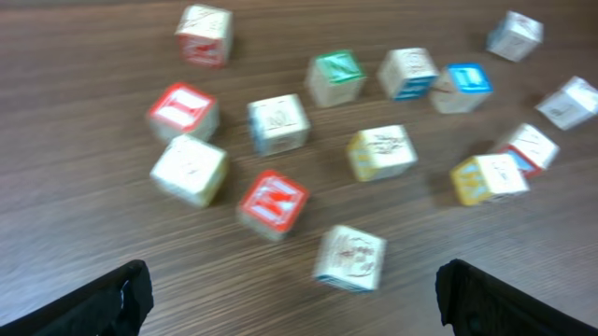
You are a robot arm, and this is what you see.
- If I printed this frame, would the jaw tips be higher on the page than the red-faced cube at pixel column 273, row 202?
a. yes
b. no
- b.
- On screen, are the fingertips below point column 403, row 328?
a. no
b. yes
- a.
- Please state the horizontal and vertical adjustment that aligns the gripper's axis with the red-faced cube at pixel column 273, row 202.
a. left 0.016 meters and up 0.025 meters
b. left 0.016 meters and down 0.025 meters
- b.
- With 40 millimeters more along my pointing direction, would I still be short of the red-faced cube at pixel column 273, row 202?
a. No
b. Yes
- b.
